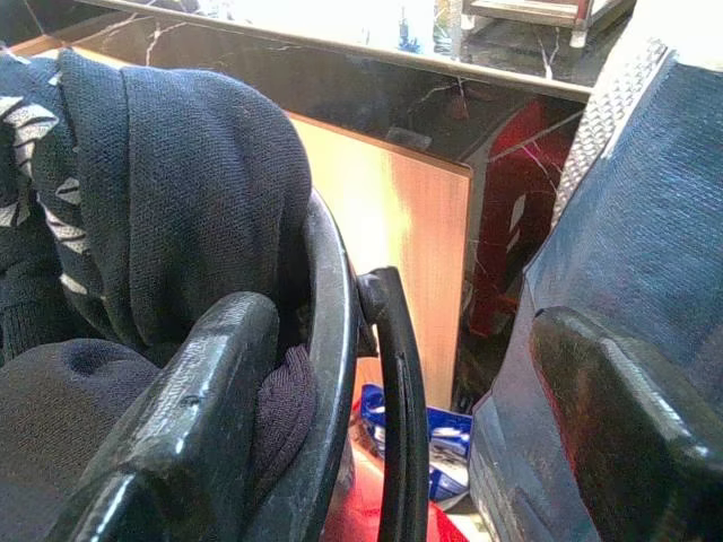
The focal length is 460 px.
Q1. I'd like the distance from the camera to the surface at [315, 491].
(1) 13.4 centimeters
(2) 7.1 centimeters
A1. 2

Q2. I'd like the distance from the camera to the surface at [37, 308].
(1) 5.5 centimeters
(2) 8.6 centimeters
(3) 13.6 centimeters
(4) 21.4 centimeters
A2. 3

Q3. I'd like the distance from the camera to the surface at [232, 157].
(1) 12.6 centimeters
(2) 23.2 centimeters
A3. 1

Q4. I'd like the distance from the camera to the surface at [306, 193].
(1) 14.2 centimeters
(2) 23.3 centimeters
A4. 1

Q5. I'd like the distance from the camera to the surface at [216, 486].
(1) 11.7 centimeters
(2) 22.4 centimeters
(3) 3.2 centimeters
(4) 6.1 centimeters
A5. 4

